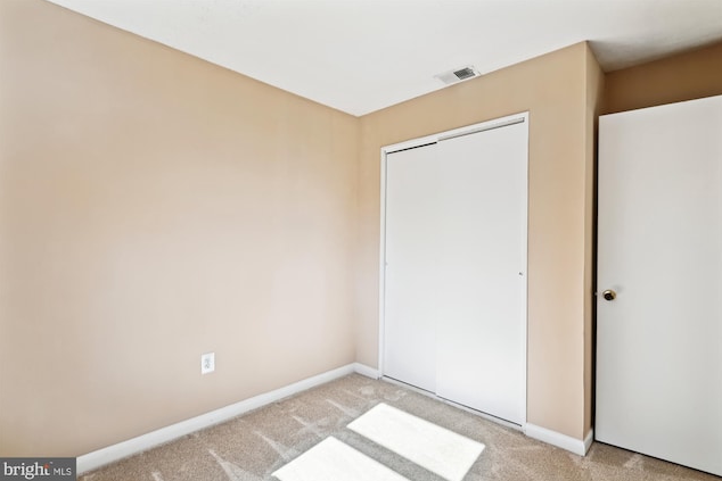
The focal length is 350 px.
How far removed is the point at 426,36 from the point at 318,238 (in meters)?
1.74

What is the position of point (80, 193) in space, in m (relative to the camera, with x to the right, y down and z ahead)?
(-1.50, -0.25, 1.88)

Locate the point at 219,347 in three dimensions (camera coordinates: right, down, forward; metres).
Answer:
(-0.98, 0.74, 2.44)

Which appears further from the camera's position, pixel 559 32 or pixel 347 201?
pixel 347 201

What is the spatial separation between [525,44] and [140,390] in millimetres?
3119

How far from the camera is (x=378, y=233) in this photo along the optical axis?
326cm

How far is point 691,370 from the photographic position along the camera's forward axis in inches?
77.3

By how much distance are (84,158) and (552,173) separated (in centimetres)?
272

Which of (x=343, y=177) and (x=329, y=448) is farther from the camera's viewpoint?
(x=343, y=177)

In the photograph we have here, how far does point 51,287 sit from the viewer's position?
5.90 feet

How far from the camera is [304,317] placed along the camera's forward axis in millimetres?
2988

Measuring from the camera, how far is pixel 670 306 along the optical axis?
202cm

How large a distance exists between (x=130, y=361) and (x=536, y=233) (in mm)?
2612

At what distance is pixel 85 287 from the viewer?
190 cm

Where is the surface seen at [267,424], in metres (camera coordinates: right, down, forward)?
(-0.64, 1.26, 2.39)

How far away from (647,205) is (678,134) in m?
0.42

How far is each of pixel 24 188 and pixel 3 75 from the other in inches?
20.9

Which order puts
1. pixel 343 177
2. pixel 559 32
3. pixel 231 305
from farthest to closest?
pixel 343 177, pixel 231 305, pixel 559 32

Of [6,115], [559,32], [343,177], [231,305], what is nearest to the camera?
[6,115]

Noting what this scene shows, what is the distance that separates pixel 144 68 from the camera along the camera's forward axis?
209 centimetres

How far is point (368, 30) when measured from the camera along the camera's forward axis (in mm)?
2004

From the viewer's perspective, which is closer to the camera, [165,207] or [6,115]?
[6,115]

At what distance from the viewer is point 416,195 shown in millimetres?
3016
